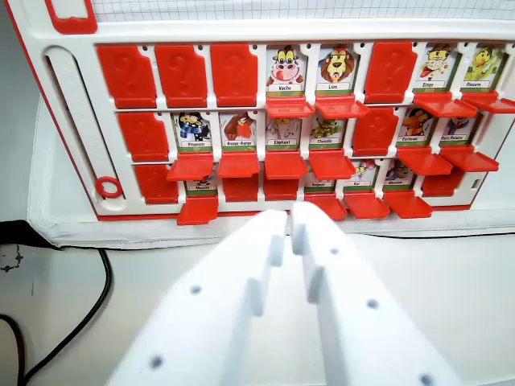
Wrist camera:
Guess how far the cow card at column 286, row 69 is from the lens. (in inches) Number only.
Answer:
6.9
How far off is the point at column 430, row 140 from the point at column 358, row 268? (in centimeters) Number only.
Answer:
17.7
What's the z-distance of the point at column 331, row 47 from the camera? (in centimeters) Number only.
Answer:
16.8
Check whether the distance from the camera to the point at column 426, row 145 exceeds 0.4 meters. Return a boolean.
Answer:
false
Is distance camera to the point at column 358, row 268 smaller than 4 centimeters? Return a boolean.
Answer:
false
